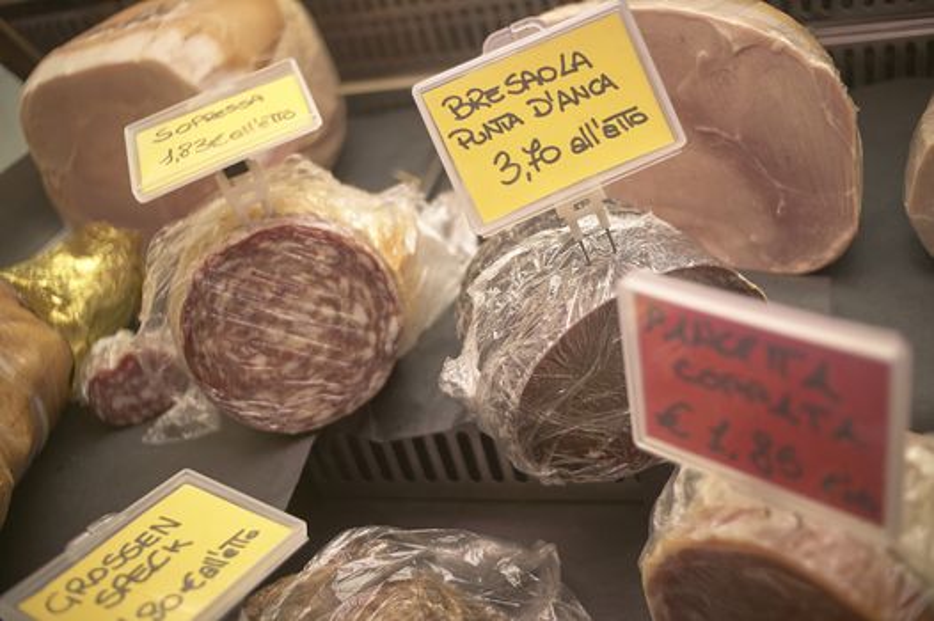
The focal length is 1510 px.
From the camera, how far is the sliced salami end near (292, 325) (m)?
0.754
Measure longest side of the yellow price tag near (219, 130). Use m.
0.095
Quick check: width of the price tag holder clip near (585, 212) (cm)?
2.3
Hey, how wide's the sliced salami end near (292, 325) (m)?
0.111
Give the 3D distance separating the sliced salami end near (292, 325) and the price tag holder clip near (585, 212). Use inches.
6.6
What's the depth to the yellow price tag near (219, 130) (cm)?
73.7
